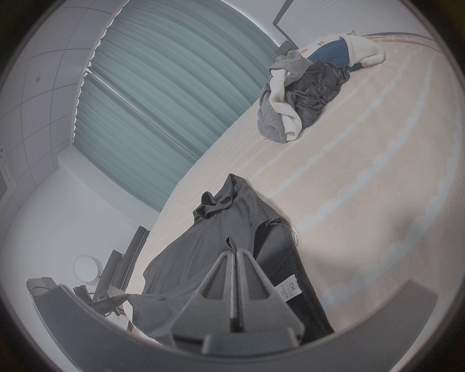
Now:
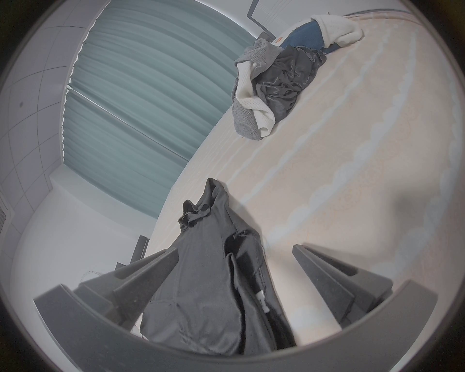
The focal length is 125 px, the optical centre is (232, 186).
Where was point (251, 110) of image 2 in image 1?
[280, 115]
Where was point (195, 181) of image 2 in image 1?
[209, 177]
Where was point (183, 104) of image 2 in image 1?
[200, 102]
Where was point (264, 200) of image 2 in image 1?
[293, 195]
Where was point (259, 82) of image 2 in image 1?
[291, 90]
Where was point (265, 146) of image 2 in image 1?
[291, 149]
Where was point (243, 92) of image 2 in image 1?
[275, 97]
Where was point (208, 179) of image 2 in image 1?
[230, 174]
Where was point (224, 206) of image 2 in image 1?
[255, 197]
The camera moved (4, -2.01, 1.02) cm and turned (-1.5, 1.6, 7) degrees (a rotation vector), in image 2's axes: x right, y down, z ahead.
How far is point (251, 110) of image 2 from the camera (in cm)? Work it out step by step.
Same point in image 1: (280, 115)
Lens distortion: too large to triangulate
Depth by eye ≈ 23.4 cm
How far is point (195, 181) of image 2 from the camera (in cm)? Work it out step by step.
Same point in image 1: (209, 177)
Lens distortion: small
With the camera's turn undone = (209, 177) rotated by (1.5, -1.6, -7) degrees = (204, 177)
Disparity in x = 204 − 195 = 9 px, too small to triangulate
Depth by eye ≈ 52.8 cm
